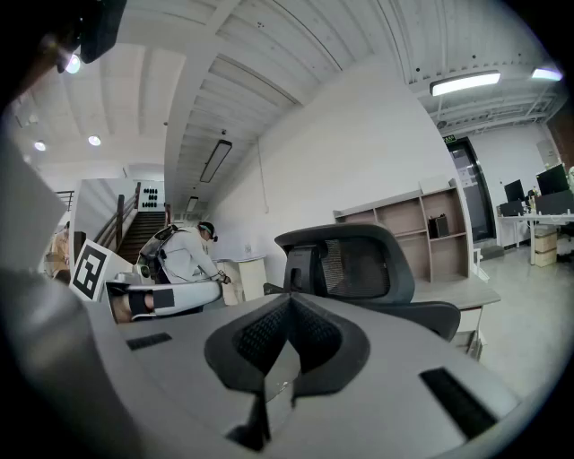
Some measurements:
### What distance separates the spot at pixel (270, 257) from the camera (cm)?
That's 179.1 centimeters.

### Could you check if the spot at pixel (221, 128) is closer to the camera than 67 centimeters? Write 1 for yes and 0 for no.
0

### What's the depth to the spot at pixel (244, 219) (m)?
Estimated at 2.208 meters.

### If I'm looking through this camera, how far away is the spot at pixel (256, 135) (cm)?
Approximately 186.7 centimeters.

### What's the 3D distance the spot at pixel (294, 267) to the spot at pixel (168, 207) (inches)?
Estimated: 150.4 inches.

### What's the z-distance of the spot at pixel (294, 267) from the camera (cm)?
24.6 centimeters, roughly.

